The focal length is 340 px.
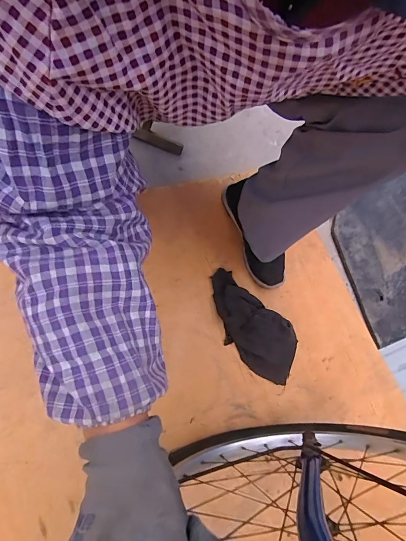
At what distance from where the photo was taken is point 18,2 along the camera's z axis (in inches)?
5.82

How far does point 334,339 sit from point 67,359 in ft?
2.210

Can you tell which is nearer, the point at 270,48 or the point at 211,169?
the point at 270,48

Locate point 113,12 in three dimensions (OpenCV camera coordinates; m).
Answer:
(-0.044, -0.127, 0.165)

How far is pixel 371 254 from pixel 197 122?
31.46 inches

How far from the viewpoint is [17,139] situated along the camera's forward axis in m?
0.212

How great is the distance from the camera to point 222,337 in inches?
27.11

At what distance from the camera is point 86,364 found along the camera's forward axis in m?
0.245

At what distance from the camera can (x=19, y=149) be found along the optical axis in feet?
0.709

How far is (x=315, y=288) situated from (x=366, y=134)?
469mm

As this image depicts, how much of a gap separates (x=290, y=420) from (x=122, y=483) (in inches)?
20.32

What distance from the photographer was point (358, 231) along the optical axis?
3.030 ft

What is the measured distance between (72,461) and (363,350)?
647 mm

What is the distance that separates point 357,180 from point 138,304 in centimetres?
34.6

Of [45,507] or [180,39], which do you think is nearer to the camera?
[180,39]

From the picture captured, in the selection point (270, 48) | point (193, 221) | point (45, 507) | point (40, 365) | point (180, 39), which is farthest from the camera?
point (193, 221)

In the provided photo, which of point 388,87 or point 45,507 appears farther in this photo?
point 45,507

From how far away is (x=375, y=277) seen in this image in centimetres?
89.4

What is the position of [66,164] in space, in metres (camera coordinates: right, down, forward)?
(-0.096, -0.075, 0.236)

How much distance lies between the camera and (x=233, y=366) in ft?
2.212

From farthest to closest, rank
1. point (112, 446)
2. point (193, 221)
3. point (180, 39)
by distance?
1. point (193, 221)
2. point (112, 446)
3. point (180, 39)

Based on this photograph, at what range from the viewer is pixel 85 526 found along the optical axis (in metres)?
0.223

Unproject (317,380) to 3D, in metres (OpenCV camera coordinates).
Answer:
(0.246, 0.236, 0.720)
